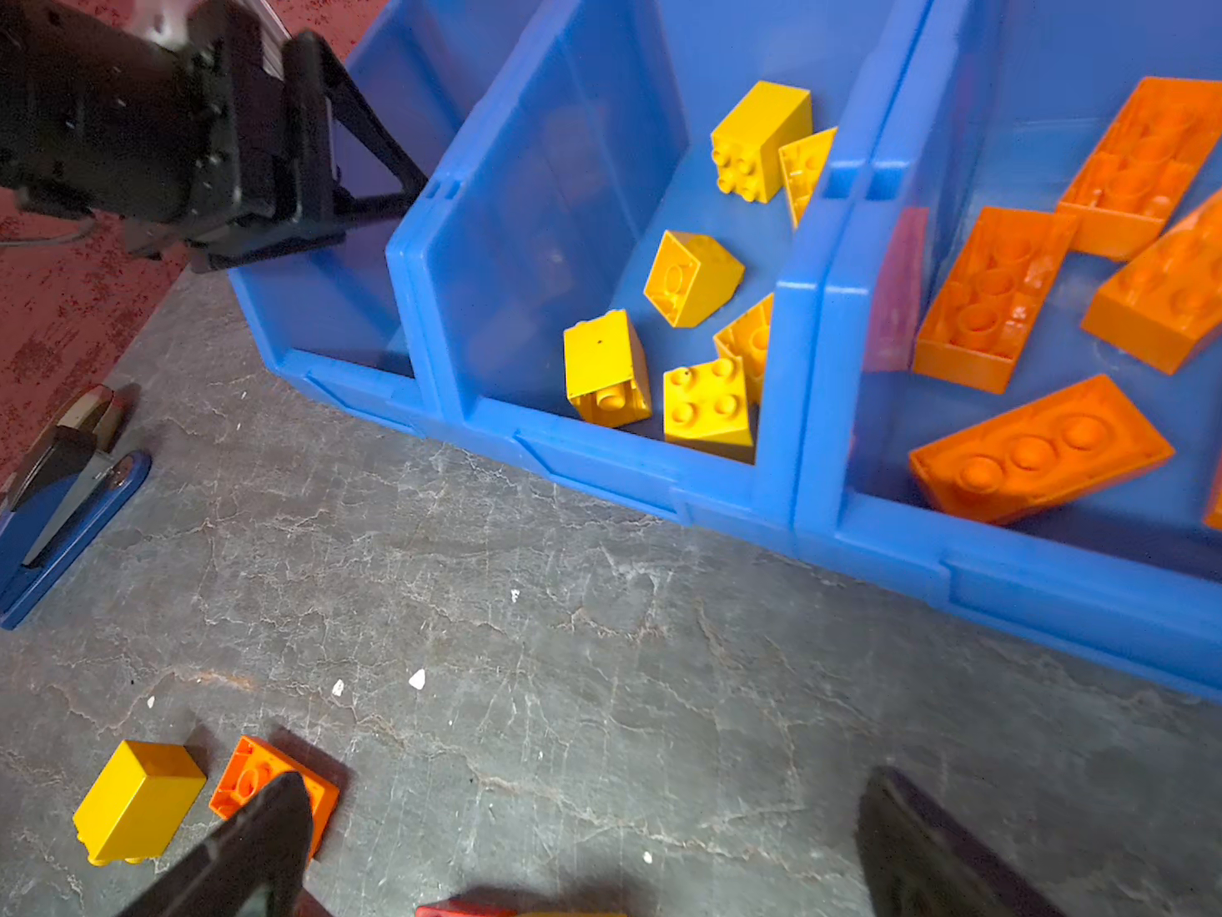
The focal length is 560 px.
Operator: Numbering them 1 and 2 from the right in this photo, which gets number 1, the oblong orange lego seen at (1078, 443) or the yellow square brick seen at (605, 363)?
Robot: The oblong orange lego.
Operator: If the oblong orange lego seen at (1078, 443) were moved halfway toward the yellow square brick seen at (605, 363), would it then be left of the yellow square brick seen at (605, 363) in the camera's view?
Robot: No.
